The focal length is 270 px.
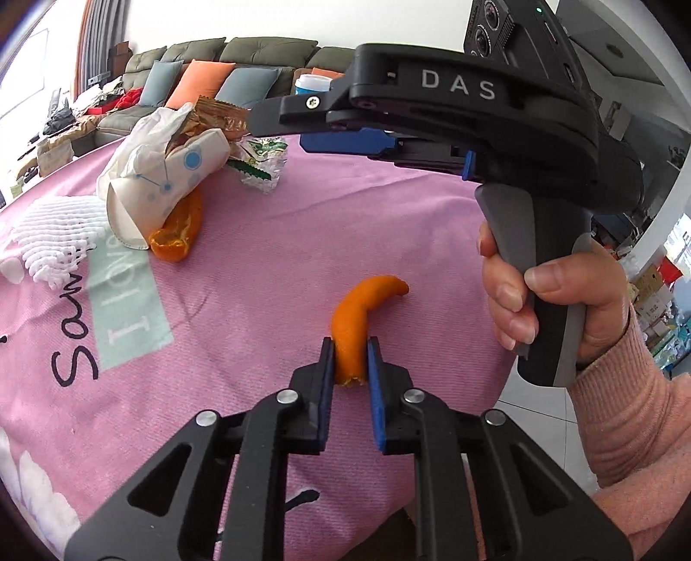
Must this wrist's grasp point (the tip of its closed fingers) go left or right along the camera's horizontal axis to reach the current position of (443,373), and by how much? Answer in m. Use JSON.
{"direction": "right", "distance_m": 0.051}

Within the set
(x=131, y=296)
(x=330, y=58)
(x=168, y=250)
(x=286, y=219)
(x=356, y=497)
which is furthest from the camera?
(x=330, y=58)

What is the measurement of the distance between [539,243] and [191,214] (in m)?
0.20

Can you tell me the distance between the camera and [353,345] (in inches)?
4.36

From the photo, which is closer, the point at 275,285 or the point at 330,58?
the point at 275,285

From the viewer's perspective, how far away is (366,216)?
206mm

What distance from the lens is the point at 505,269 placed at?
4.29 inches

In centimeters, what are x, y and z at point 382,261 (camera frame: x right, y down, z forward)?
(2.2, -1.1, 17.6)

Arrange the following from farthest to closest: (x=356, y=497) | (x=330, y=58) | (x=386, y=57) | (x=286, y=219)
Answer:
(x=330, y=58) → (x=286, y=219) → (x=356, y=497) → (x=386, y=57)

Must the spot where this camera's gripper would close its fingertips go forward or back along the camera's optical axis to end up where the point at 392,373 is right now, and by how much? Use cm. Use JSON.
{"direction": "back", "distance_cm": 4.0}

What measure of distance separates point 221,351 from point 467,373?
0.426 ft

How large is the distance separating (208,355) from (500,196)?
5.78 inches

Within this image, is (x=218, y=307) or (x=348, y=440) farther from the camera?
(x=218, y=307)

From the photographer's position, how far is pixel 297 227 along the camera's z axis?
175 millimetres

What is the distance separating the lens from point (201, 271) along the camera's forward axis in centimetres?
13.0

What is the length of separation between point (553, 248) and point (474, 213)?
0.19m

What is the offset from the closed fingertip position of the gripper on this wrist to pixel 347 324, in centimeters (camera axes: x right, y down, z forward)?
(0.0, -1.4, -1.4)

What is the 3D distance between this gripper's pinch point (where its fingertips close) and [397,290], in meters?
0.04

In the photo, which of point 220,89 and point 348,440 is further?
point 220,89

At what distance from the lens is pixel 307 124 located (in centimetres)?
9.5

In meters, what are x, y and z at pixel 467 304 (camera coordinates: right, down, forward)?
(0.083, 0.018, 0.172)

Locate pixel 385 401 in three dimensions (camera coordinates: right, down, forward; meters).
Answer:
(0.011, 0.038, 0.075)

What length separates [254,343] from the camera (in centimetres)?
11.4

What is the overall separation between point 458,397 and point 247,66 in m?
1.78

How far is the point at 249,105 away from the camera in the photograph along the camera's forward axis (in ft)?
3.74

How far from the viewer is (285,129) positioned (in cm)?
9.8

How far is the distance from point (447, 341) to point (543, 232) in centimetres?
8.3
